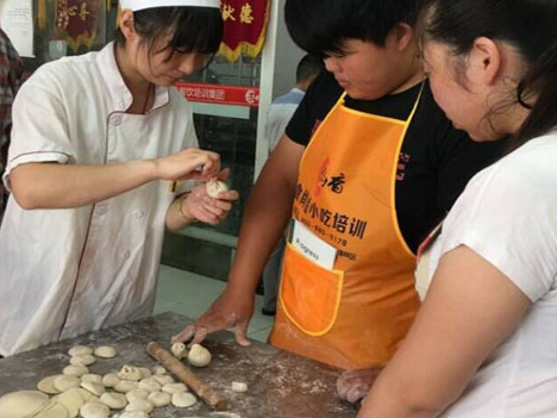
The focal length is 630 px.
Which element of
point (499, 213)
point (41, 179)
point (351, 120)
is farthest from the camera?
point (351, 120)

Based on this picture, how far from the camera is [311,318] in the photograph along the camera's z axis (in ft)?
4.78

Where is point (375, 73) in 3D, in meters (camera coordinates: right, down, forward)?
(0.19, -0.27, 1.25)

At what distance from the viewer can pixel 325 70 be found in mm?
1509

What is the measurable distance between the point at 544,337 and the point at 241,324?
88cm

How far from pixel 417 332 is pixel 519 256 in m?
0.16

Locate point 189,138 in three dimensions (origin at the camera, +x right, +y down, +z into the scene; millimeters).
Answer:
(-217, -172, 1558)

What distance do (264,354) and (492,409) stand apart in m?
0.68

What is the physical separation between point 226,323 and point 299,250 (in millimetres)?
241

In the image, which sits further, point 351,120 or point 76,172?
point 351,120

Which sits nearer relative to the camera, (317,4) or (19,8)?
(317,4)

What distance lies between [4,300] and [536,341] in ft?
3.77

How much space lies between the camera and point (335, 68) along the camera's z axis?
1.26 meters

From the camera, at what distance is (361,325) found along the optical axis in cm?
138

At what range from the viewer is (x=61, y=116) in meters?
1.25

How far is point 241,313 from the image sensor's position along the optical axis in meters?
1.51

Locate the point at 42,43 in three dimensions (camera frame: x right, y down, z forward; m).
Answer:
(-1.54, -1.08, 4.18)

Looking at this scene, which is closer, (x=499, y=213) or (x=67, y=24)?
(x=499, y=213)

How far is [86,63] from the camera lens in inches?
52.9

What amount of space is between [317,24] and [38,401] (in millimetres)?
829

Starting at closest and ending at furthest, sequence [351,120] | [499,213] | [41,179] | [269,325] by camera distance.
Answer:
[499,213] < [41,179] < [351,120] < [269,325]

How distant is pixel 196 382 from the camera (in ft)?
3.80

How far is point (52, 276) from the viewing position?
52.7 inches
